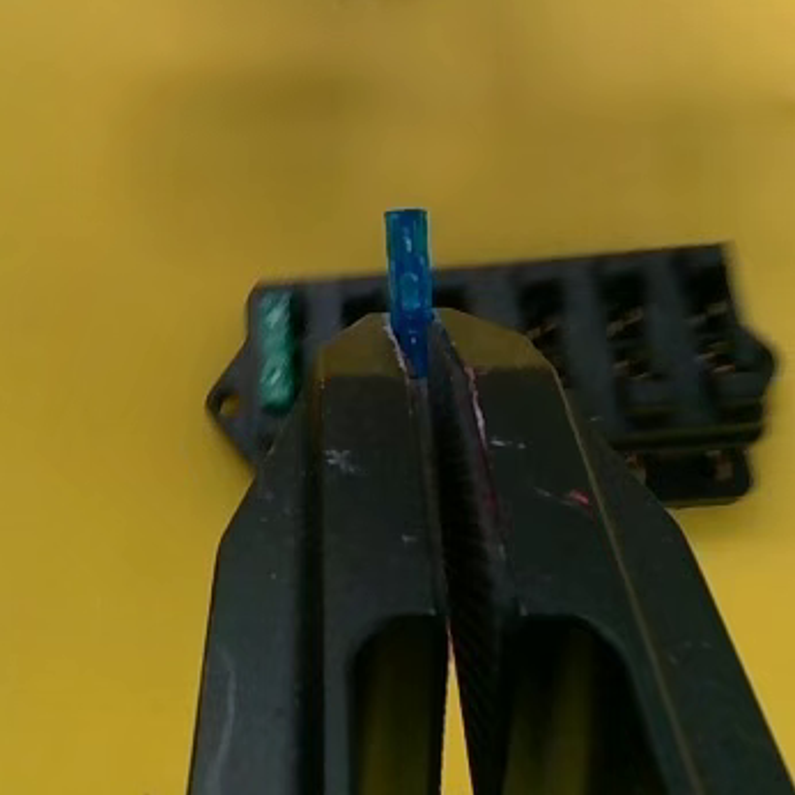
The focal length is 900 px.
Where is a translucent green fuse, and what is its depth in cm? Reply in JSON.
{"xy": [272, 311], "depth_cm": 17.6}
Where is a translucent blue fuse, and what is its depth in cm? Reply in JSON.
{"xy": [410, 276], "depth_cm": 9.4}
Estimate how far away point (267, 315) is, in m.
0.18
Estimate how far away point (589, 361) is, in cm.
15.9
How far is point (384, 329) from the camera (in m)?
0.09
